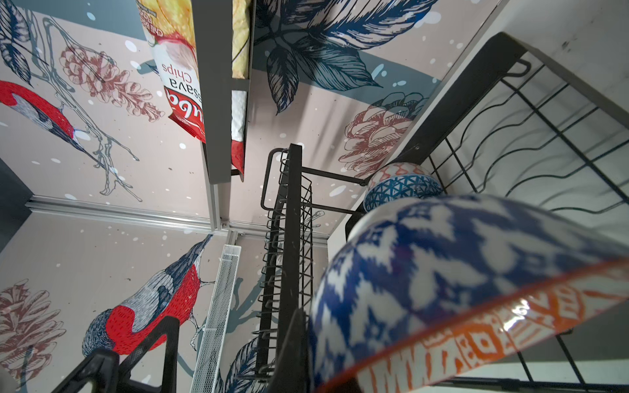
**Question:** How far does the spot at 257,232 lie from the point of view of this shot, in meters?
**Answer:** 0.825 meters

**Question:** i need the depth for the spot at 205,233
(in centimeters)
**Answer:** 78.7 centimeters

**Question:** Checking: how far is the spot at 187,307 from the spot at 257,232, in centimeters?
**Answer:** 29.9 centimeters

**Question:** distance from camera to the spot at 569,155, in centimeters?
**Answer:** 19.8 centimeters

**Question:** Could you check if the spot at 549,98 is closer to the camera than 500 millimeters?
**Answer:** yes

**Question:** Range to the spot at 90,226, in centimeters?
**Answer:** 69.3 centimeters

